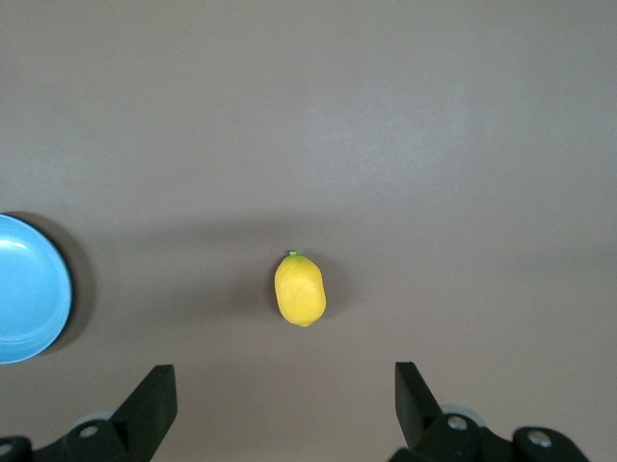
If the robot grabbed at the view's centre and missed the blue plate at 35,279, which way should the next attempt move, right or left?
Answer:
Left.
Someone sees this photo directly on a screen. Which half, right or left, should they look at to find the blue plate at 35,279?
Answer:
Left.
